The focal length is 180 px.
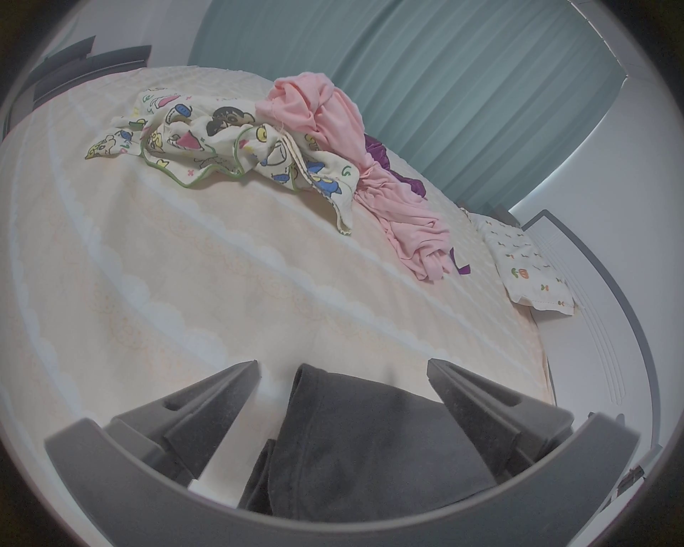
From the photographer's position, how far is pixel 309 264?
15.6 centimetres

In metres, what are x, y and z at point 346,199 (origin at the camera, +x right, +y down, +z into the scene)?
(0.005, -0.080, 0.191)

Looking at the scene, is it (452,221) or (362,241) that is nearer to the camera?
(362,241)

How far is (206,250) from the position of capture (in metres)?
0.114

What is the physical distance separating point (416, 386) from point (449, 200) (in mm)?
1063

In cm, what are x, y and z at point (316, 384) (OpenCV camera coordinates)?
(-1.5, 6.5, 9.9)

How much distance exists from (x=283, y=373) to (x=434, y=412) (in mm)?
123

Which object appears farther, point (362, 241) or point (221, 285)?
point (362, 241)

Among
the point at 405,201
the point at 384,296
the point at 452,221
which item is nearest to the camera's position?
the point at 384,296

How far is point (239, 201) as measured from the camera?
15.4cm

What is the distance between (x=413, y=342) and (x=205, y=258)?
19.2 centimetres

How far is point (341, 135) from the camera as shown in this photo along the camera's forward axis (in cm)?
18.9

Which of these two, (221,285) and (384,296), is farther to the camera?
(384,296)

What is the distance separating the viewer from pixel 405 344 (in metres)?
0.162

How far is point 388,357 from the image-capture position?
144 millimetres

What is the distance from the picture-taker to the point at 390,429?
97 mm

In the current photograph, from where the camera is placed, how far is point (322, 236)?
184mm

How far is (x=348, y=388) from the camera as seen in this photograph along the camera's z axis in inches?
4.13

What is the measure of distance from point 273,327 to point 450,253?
0.377 meters

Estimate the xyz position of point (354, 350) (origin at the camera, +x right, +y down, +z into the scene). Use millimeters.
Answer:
(10, 58, 133)

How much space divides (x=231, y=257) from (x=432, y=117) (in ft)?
4.795

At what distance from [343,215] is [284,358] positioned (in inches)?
5.75

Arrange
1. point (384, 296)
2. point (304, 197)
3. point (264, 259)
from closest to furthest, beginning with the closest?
point (264, 259)
point (384, 296)
point (304, 197)
